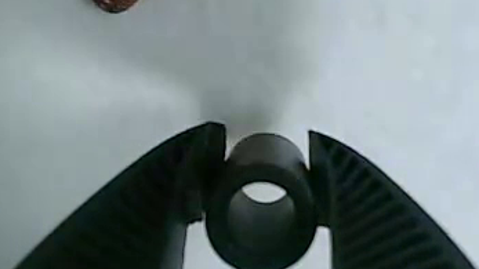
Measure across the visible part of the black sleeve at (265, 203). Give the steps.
Physical span ≈ 2.1 cm
Edge pixels: (203, 218), (312, 193)
Span in pixels = sqrt((312 - 203)^2 + (218 - 193)^2) = 112 px
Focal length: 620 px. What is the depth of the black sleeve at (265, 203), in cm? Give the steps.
Depth = focal length * physical span / span in pixels = 620 * 2.1 / 112 = 11.6 cm
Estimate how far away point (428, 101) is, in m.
0.145
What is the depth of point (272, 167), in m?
0.115
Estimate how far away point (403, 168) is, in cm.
15.5
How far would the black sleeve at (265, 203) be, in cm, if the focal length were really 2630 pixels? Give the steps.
Depth = focal length * physical span / span in pixels = 2630 * 2.1 / 112 = 49.3 cm
